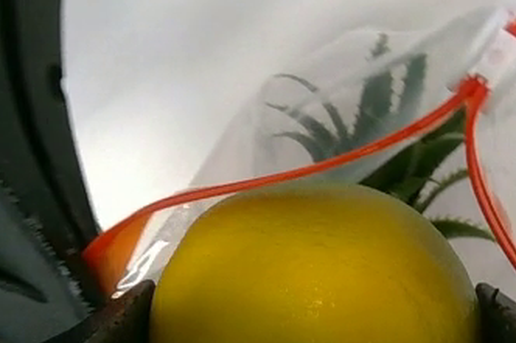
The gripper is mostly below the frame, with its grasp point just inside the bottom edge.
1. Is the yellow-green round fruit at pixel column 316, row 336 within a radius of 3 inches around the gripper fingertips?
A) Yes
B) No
A
